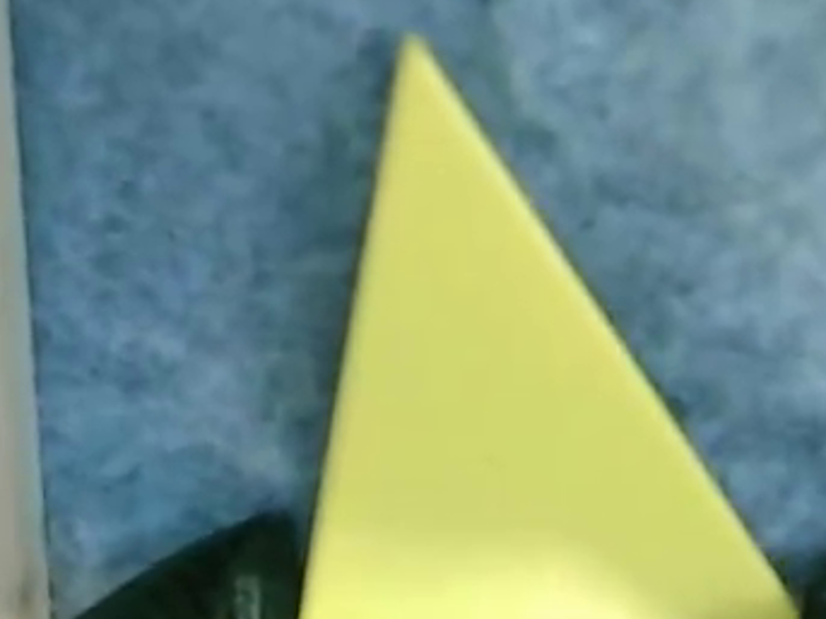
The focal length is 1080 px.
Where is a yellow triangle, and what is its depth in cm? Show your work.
Location: (535, 569)
Edge pixels: (326, 472), (757, 550)
Apparent size = sqrt((757 - 326)^2 + (550 - 472)^2) = 438 px
Physical size ≈ 4.3 cm
Depth = focal length * physical size / apparent size = 1080 * 4.3 / 438 = 10.6 cm
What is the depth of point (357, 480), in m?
0.104
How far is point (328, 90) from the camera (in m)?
0.098
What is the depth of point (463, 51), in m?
0.097
